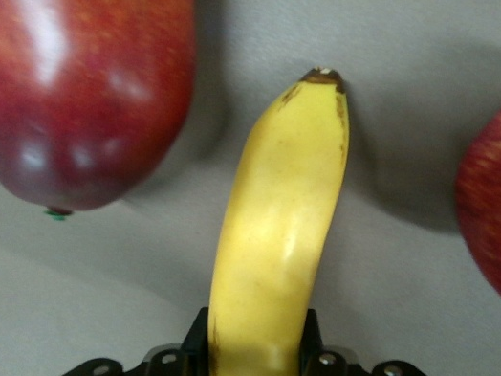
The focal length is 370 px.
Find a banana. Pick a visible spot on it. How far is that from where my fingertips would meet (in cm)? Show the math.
Where the fingertips would meet: at (257, 342), depth ≈ 16.4 cm
Banana: at (289, 178), depth ≈ 11.4 cm
Ahead = object depth - fingertip depth = 11.4 - 16.4 = -5.0 cm
Right of the fingertips ≈ 1.3 cm
Down from the fingertips ≈ -7.0 cm
Total distance = sqrt(ahead^2 + right^2 + down^2) = sqrt((-5.0)^2 + 1.3^2 + (-7.0)^2) = 8.7 cm
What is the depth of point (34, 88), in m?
0.09
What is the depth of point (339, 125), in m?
0.12
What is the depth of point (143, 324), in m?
0.18
